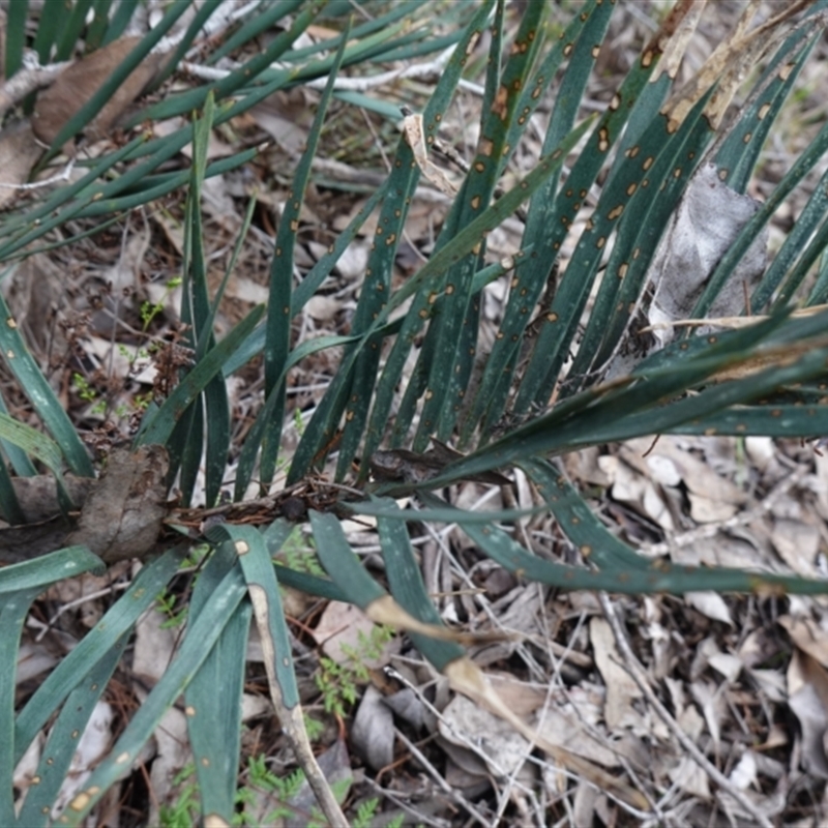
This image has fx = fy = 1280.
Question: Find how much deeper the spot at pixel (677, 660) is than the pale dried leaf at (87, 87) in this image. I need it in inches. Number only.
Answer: 5.8

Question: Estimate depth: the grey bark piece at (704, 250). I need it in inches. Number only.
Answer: 22.0

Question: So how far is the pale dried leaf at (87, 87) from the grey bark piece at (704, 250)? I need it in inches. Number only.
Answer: 14.5

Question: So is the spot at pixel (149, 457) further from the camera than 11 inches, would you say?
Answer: Yes.

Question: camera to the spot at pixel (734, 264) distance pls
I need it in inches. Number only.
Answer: 21.7

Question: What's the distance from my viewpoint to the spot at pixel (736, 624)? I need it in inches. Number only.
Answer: 35.3

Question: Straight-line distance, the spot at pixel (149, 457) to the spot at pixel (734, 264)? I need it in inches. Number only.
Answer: 10.4

